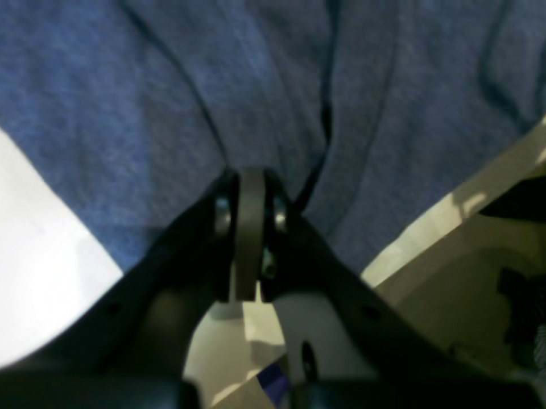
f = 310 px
Tell me the distance from the camera to the shirt near (244,91). Use a full sentence.
Seen from the camera, the shirt near (244,91) lies at a depth of 13.2 centimetres.
which is nearer, the point at (461,84) or the point at (359,388)
Use a full sentence.
The point at (461,84) and the point at (359,388) differ in depth, and the closer of them is the point at (359,388).
Which is more close to camera, the point at (423,233) or the point at (55,33)? Use a full sentence.
Of the point at (423,233) and the point at (55,33), the one in front from the camera's view is the point at (55,33).
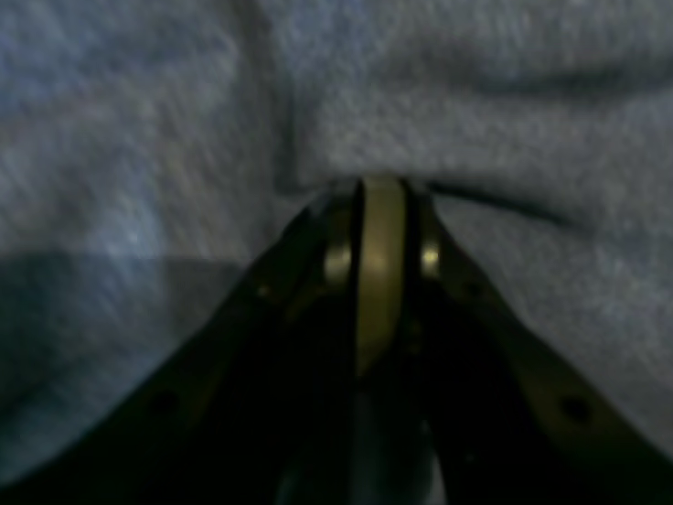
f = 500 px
Tell me the distance from the camera to the t-shirt near (609,90). Use a full sentence.
Seen from the camera, the t-shirt near (609,90) lies at a depth of 12.7 centimetres.
